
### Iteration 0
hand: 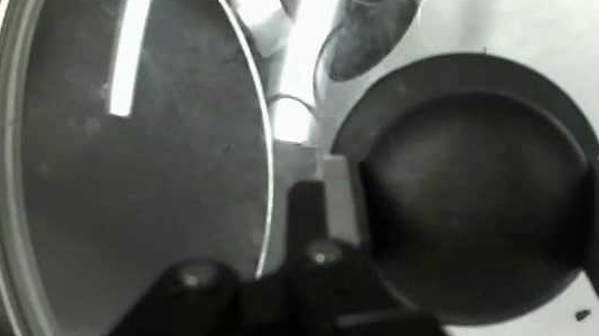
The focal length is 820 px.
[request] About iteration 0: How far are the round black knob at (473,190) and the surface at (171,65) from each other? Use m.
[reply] 0.107

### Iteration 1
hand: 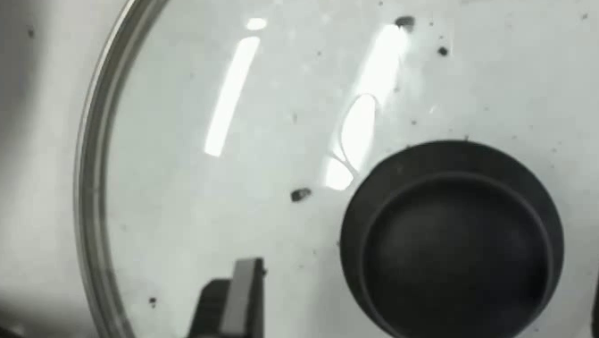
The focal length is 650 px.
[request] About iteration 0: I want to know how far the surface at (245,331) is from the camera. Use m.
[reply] 0.117
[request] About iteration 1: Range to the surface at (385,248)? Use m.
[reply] 0.170
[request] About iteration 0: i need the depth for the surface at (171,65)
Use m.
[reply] 0.233
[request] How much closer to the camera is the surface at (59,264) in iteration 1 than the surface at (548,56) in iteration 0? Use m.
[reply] 0.121
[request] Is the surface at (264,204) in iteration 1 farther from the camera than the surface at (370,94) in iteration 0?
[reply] Yes
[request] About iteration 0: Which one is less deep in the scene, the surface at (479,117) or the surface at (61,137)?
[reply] surface at (479,117)
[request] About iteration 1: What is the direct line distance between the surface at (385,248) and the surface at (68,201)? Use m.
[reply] 0.127
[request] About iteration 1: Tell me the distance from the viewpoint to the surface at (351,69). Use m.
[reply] 0.212
